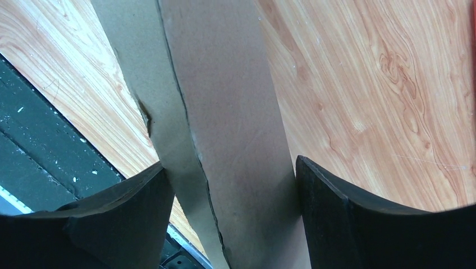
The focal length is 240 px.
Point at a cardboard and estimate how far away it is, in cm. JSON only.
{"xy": [197, 75], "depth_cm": 9.6}
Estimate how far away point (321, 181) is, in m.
0.10
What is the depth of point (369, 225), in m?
0.06
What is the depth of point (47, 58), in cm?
25.9
